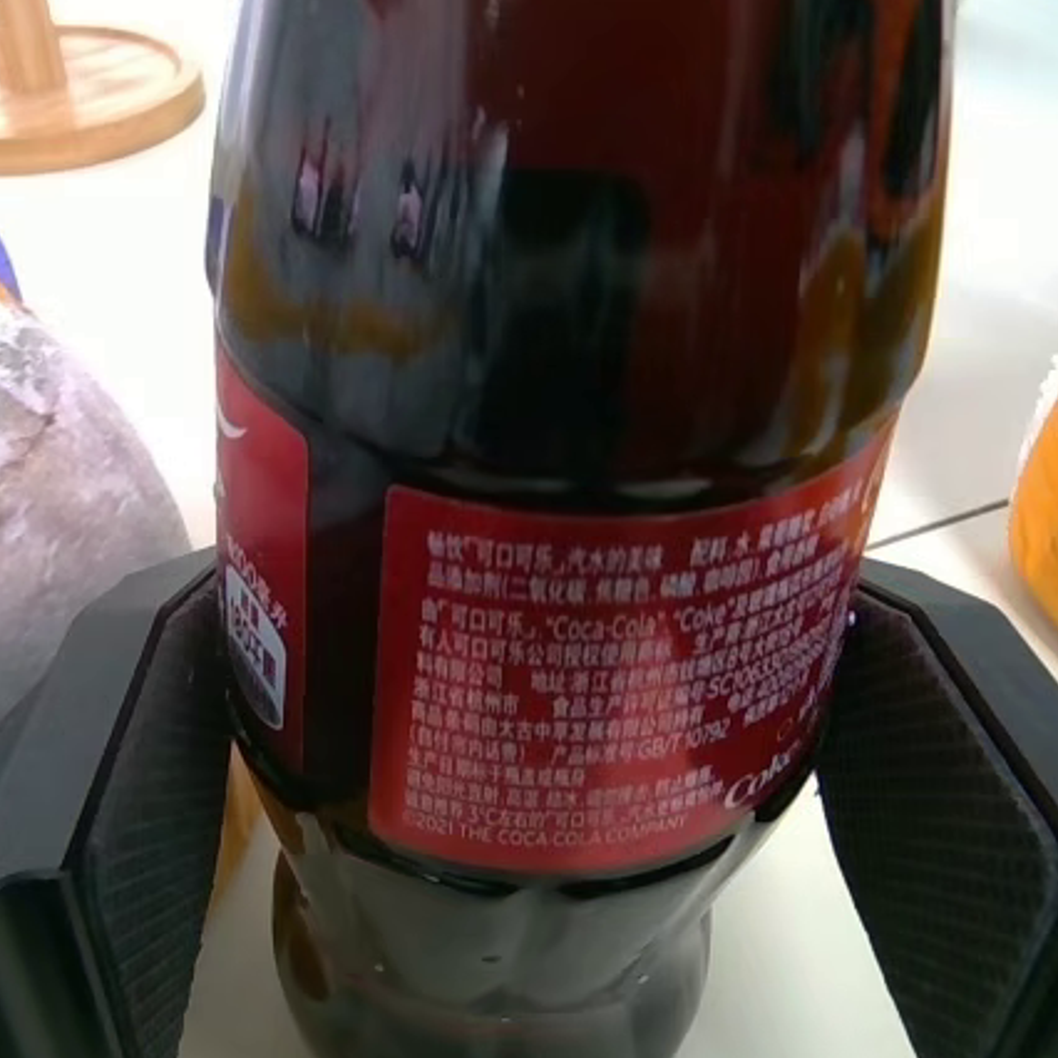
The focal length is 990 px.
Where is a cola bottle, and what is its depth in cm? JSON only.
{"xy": [525, 733], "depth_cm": 6.2}
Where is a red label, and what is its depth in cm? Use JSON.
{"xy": [602, 684], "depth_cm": 6.1}
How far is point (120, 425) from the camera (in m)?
0.100
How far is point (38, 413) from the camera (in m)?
0.087
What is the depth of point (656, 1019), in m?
0.103
